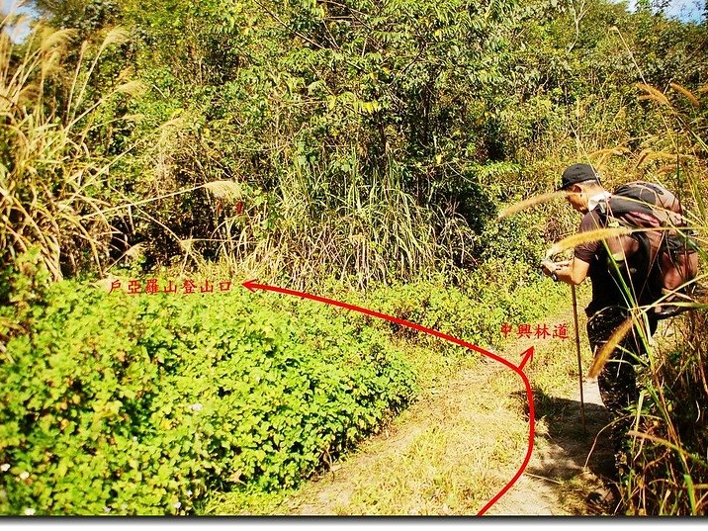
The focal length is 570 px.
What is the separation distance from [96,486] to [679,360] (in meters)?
2.77

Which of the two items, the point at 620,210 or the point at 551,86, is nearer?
the point at 620,210

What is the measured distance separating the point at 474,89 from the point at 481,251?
6.52ft

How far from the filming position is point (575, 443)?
3.92 metres

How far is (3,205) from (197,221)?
3251 millimetres

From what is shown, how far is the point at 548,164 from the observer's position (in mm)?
8061

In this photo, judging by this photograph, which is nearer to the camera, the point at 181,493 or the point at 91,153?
the point at 181,493

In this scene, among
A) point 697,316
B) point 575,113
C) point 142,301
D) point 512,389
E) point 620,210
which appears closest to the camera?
point 697,316

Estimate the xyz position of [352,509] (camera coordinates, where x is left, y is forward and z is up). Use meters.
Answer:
(0.01, 3.03, -1.29)

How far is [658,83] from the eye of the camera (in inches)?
291

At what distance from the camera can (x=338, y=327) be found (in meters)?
4.62

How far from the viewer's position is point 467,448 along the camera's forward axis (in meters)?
3.74

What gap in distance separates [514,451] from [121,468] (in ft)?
7.98

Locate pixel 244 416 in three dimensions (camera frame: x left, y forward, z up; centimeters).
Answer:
(64, 332, -88)

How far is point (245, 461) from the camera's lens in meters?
3.28

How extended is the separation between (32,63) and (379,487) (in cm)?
355

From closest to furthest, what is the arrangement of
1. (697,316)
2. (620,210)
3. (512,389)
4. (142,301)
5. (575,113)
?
(697,316) < (620,210) < (142,301) < (512,389) < (575,113)

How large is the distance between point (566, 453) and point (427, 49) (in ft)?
14.1

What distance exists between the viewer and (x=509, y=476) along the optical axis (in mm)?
3472

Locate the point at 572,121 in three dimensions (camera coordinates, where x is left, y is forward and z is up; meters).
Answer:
(-3.28, 8.64, 2.17)

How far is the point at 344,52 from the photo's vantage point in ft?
20.0

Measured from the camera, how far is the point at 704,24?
348 centimetres
